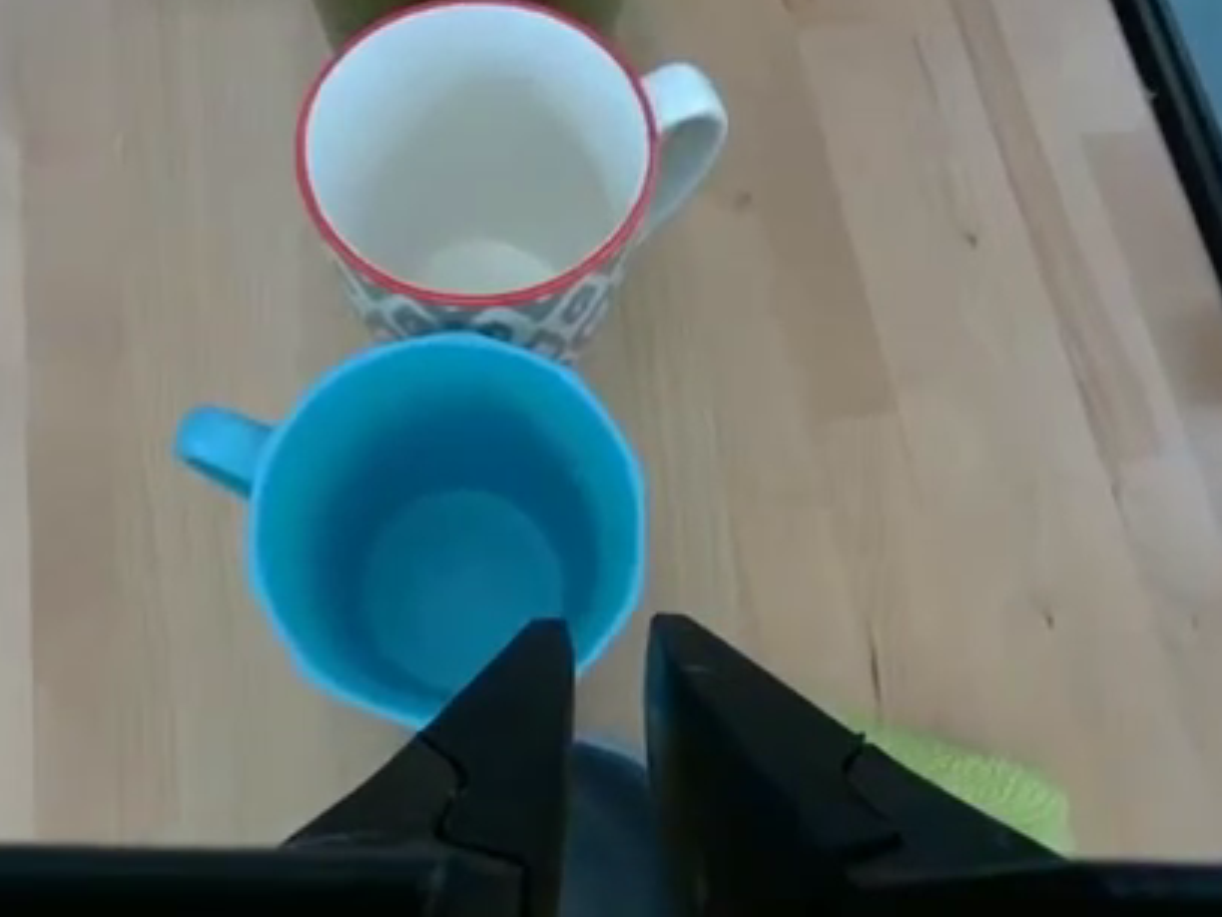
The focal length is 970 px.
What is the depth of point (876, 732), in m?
0.426
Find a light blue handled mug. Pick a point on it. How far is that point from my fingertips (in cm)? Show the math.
Where the fingertips would meet: at (611, 659), depth ≈ 11.0 cm
Light blue handled mug: at (441, 483), depth ≈ 29.6 cm
Forward = object depth − fingertip depth = 29.6 − 11.0 = 18.6 cm
Right of the fingertips ≈ -3.4 cm
Down from the fingertips ≈ -2.1 cm
Distance = √(forward² + right² + down²) = √(18.6² + (-3.4)² + (-2.1)²) = 19.0 cm
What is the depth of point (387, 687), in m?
0.233
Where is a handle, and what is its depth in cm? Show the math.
Pixel: (687, 106)
Edges: (685, 64), (685, 199)
Size in the image = 199 − 64 = 135 px
Actual size ≈ 3.6 cm
Distance = focal length × actual size ÷ size in the image = 970 × 3.6 ÷ 135 = 25.9 cm
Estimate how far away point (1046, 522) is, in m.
0.464
